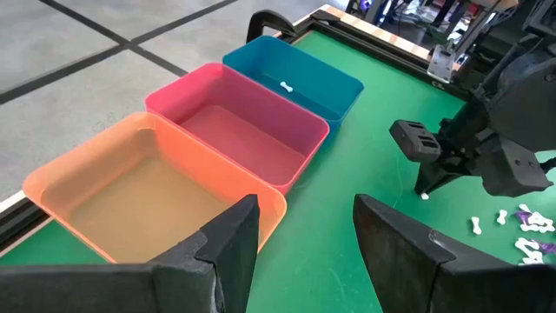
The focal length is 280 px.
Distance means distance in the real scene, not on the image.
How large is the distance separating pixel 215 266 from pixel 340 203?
1.036 ft

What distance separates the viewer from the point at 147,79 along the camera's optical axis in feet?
4.999

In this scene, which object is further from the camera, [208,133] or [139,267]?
[208,133]

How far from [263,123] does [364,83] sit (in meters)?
0.277

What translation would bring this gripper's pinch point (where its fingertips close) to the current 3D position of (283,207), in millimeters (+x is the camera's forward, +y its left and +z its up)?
(140, 7, -23)

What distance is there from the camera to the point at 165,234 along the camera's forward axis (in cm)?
28.0

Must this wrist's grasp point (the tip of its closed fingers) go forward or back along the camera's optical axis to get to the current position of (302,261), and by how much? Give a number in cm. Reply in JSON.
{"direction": "forward", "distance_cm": 19.4}

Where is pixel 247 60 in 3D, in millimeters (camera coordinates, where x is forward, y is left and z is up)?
(435, 51, 153)

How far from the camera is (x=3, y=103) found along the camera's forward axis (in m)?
1.193

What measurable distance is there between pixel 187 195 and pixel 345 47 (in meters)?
0.515

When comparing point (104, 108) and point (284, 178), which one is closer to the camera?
point (284, 178)

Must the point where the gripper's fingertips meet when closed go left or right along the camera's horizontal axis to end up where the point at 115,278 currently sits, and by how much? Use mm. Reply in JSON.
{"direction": "left", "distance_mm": 31}

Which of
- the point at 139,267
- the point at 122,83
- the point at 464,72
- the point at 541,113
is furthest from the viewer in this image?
the point at 122,83

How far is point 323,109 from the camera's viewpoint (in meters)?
0.466

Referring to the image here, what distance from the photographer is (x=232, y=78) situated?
37.4 cm

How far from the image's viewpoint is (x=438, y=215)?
1.251 ft

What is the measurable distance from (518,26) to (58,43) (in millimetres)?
1993

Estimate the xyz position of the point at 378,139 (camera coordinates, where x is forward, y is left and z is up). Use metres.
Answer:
(0.457, -0.160, 0.033)

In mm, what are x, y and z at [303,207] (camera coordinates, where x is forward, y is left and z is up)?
(345, -29, -58)

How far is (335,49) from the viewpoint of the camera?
0.630 metres

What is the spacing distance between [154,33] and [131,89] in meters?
0.621

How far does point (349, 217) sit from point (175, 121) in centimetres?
25.1

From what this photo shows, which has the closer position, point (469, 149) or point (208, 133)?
point (469, 149)

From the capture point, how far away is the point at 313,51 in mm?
600

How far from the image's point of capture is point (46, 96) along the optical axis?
1.270 meters

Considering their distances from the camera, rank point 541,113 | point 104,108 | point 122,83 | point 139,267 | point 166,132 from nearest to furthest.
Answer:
point 139,267, point 541,113, point 166,132, point 104,108, point 122,83

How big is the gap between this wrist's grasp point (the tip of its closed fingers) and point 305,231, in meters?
0.225
